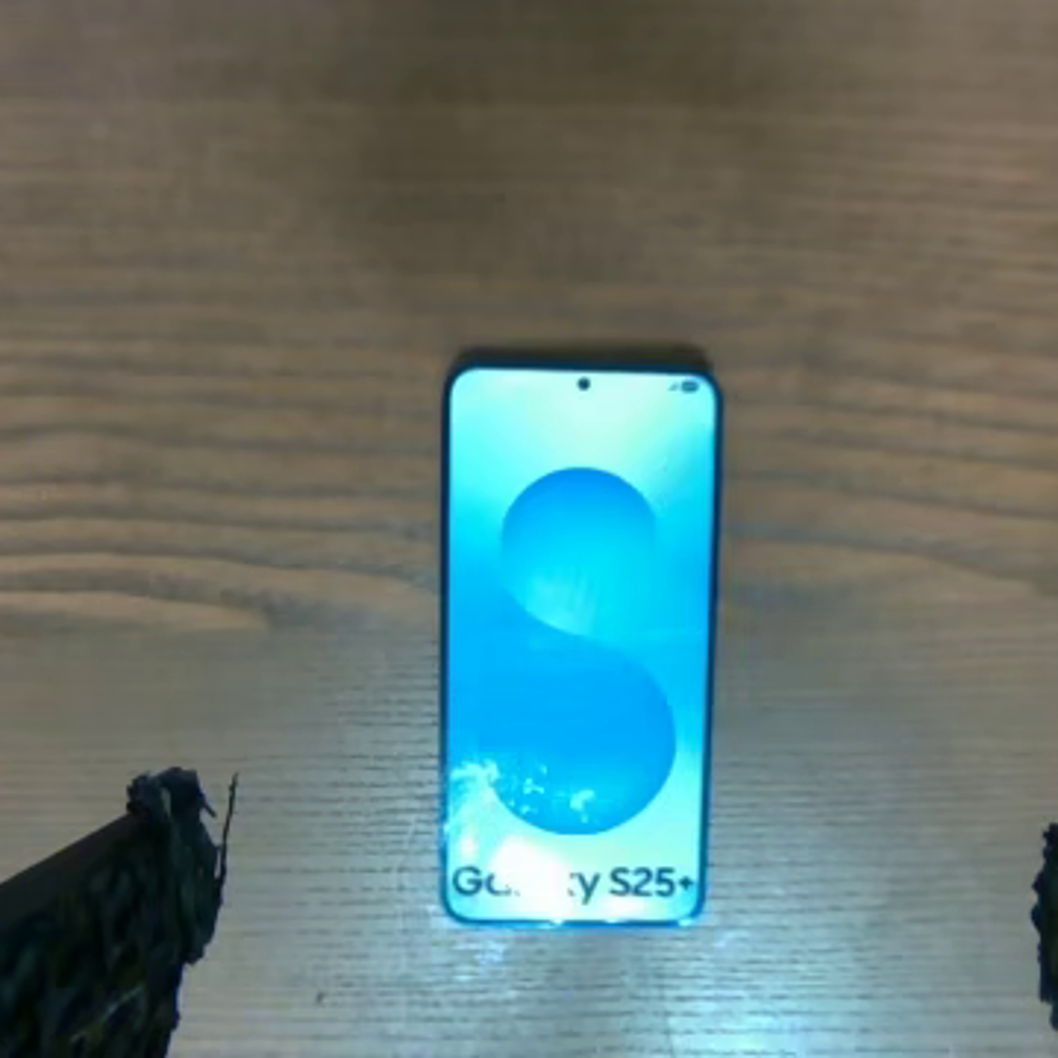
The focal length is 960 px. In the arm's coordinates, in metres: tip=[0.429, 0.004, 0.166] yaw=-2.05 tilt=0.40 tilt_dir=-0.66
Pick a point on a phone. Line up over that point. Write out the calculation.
Phone: at (583, 430)
Where the gripper would land: (576, 613)
Offset right in the image ≈ 0.001 m
Offset up in the image ≈ 0.049 m
Image right, in the arm's axes = (cos(yaw), sin(yaw)) = (cos(-2.05), sin(-2.05)) = (-0.461, -0.887)
Image up, in the arm's axes = (-sin(yaw), cos(yaw)) = (0.887, -0.461)
Move = offset right × image right + offset up × image up = 0.001 × (-0.461, -0.887) + 0.049 × (0.887, -0.461) = (0.043, -0.023) m
Target = tip + move = (0.429, 0.004) + (0.043, -0.023) = (0.472, -0.019) m
Length of the move = √(0.043² + (-0.023)²) = 0.049 m
Lined up before the move (within 0.02 m)? 0.049 ≥ 0.02, so no
